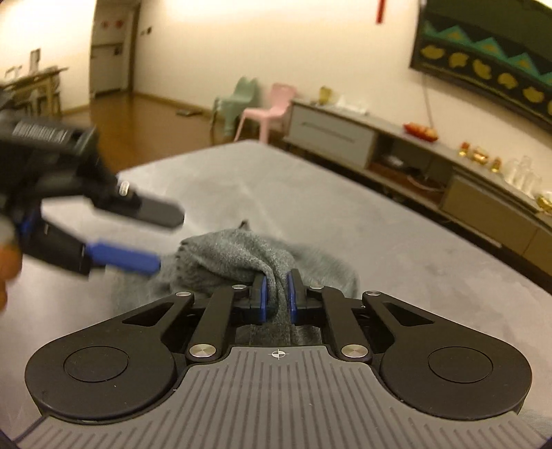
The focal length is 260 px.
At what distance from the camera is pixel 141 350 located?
0.053 meters

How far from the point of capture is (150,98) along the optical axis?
3797 mm

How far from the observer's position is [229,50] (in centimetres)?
230.1

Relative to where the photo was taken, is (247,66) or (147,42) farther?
(147,42)

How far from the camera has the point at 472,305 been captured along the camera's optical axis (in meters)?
0.276

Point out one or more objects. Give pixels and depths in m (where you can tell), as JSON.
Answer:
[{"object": "pink chair", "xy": [273, 111], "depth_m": 2.019}, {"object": "green chair", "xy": [238, 100], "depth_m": 2.189}, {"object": "garment", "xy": [235, 256]}, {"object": "low cabinet", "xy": [431, 162], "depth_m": 1.371}]

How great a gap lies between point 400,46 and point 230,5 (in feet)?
6.418

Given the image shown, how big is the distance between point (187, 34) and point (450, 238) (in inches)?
149.12

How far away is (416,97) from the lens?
1375 mm

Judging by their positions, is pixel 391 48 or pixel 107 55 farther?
pixel 107 55

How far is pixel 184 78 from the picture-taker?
2986mm

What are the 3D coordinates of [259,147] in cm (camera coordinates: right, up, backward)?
(-6.2, 19.5, -65.9)

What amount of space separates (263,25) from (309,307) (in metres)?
2.630

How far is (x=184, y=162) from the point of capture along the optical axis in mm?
521

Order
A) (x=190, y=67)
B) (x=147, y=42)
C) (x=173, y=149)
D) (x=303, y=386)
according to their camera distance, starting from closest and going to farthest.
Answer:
(x=303, y=386), (x=173, y=149), (x=190, y=67), (x=147, y=42)

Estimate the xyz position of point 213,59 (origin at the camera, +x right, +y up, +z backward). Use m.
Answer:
(-0.807, 1.885, -2.501)

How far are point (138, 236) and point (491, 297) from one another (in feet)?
1.727

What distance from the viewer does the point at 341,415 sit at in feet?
0.132
